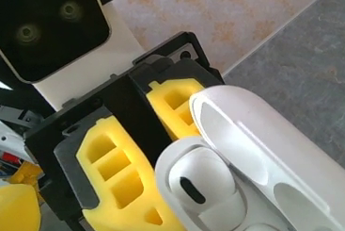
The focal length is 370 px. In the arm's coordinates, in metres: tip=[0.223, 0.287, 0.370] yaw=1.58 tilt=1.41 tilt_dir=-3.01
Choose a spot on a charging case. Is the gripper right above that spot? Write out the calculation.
Charging case: at (305, 217)
Where the gripper would land: (196, 201)
Error right in the picture ≈ 0.025 m
Error up in the picture ≈ -0.011 m
Picture right, in the arm's axes = (cos(yaw), sin(yaw)) = (cos(1.58), sin(1.58)) = (-0.009, 1.000)
Picture up, in the arm's axes = (-sin(yaw), cos(yaw)) = (-1.000, -0.009)
Move = error right × picture right + error up × picture up = 0.025 × (-0.009, 1.000) + (-0.011) × (-1.000, -0.009) = (0.011, 0.025) m
Target = tip + move = (0.223, 0.287) + (0.011, 0.025) = (0.234, 0.312) m
Distance to move = √(0.011² + 0.025²) = 0.027 m
Lined up (within 0.02 m)? 0.027 ≥ 0.02, so no
